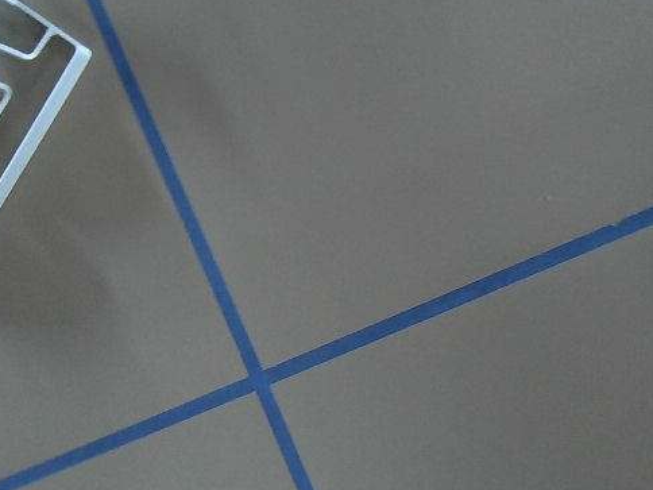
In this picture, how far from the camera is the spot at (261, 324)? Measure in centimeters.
Estimated at 39.9 cm.
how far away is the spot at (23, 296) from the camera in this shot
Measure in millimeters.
I'd estimate 429 mm.
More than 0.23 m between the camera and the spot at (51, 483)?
Yes
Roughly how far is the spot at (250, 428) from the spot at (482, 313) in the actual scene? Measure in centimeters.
It comes to 16.3 cm.
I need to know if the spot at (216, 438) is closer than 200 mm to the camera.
No
